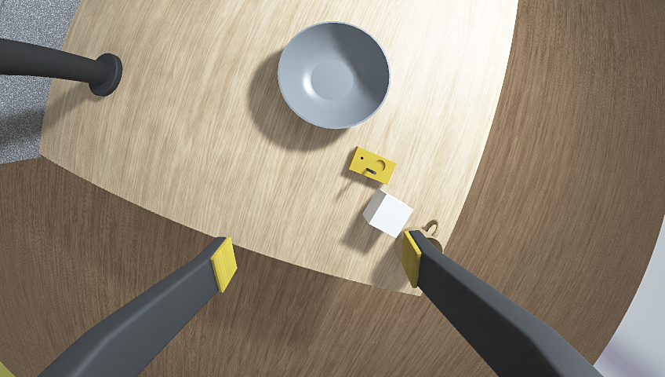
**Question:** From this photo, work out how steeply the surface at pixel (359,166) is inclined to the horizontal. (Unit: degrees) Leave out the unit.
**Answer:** 0

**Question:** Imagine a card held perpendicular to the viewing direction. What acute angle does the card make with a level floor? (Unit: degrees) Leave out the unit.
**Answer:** 12

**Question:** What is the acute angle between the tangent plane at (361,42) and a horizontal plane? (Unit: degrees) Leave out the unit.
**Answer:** 60

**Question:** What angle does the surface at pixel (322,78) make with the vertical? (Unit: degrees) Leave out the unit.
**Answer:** 90

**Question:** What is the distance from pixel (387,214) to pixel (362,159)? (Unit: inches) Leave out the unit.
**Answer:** 3.9

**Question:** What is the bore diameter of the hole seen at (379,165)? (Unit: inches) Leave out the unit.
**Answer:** 0.8

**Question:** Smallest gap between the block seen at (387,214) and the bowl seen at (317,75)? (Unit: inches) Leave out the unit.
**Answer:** 4.7

